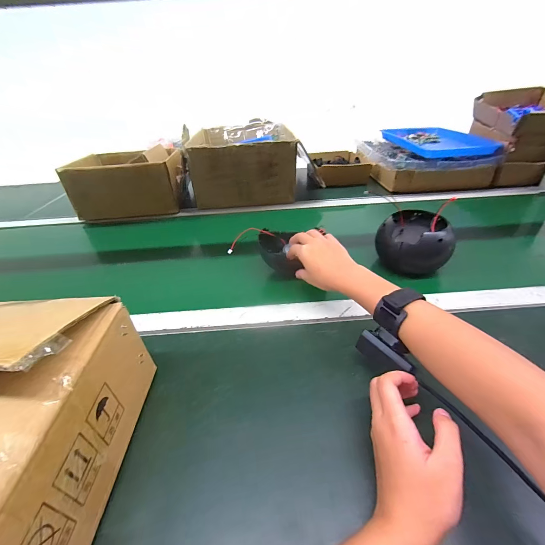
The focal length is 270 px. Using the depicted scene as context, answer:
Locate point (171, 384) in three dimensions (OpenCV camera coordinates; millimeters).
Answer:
(-131, 145, 351)

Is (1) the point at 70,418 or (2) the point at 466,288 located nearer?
(1) the point at 70,418

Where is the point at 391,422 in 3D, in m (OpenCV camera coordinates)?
(0.105, 0.131, 0.238)

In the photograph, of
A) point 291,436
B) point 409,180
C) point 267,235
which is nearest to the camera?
point 291,436

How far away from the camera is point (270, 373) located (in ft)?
1.171

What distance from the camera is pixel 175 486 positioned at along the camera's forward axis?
265 mm

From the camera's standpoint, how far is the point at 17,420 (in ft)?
0.612

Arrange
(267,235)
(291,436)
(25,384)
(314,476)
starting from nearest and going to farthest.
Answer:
(25,384), (314,476), (291,436), (267,235)

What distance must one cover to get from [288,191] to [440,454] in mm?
705

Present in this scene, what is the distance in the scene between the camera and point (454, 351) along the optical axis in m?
0.244

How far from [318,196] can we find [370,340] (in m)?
0.839

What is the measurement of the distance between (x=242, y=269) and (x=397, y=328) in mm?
662

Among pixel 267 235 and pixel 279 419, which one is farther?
pixel 267 235

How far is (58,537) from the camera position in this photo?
0.638ft

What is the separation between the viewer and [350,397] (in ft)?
1.081

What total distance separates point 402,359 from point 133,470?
0.306 m

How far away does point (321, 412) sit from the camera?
0.320m

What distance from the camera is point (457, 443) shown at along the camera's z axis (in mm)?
218

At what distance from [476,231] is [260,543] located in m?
1.102

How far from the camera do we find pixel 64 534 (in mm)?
200

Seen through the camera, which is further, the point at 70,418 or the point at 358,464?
the point at 358,464

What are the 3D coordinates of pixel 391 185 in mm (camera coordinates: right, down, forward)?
(361, -264, 827)

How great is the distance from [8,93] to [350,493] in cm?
181.2
